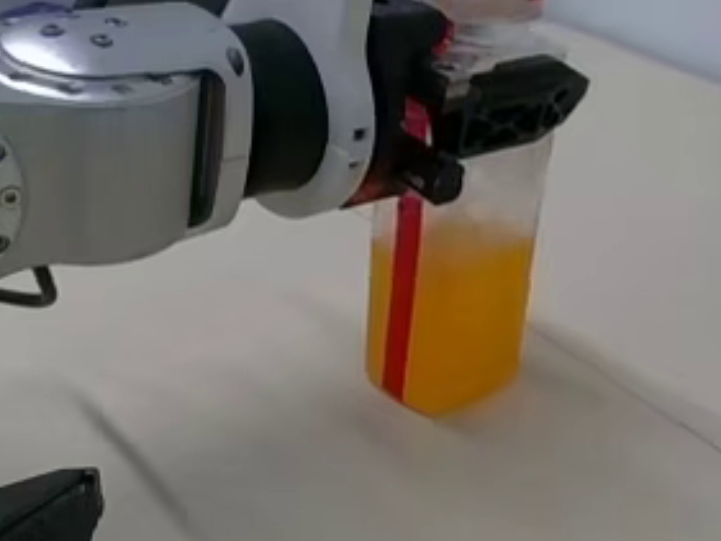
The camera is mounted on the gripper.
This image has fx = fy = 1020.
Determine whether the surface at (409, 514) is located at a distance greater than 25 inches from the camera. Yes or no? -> No.
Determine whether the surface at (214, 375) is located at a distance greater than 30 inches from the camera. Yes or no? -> No.
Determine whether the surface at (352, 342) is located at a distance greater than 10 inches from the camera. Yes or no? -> Yes.
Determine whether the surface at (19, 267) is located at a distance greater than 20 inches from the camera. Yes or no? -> No.
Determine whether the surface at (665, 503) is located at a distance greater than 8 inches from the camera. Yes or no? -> Yes.
